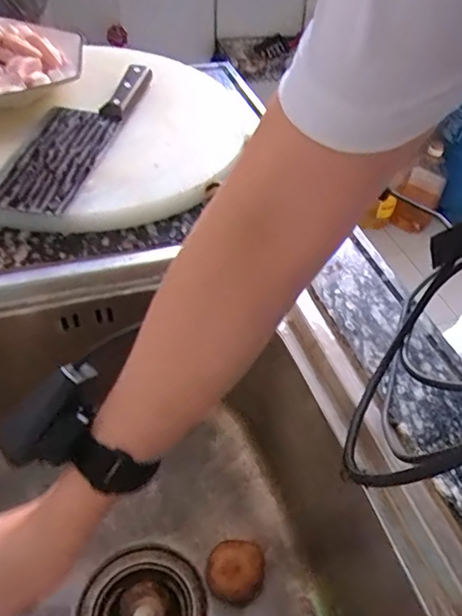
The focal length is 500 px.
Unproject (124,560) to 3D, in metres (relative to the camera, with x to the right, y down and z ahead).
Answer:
(-0.101, 0.238, 0.468)

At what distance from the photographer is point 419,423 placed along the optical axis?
0.359 m

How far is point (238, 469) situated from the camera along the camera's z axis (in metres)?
0.524

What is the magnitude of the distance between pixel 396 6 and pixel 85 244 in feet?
1.138

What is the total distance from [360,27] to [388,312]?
269 millimetres

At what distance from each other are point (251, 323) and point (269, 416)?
0.241m

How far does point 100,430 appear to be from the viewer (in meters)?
0.310

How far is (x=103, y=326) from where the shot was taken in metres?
0.486

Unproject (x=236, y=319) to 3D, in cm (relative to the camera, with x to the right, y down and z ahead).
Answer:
(0.3, 0.7, 28.7)

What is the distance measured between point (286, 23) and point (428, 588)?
1514 mm

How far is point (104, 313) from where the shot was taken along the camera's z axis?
18.70 inches

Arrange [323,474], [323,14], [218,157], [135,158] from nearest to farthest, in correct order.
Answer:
[323,14] → [323,474] → [135,158] → [218,157]

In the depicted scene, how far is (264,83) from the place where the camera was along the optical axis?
1.436 m

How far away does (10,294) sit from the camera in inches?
17.48

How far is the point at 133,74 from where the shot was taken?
2.085ft

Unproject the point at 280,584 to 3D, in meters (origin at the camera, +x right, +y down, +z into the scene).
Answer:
(0.046, 0.258, 0.452)

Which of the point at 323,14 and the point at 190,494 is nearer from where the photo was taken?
the point at 323,14

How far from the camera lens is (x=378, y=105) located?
0.739ft

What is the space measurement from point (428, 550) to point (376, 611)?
153 millimetres

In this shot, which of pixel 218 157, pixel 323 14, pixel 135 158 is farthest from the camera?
pixel 218 157

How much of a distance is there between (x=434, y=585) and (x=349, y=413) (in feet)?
0.440

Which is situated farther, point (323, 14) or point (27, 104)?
point (27, 104)

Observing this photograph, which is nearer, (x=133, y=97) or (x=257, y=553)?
(x=257, y=553)
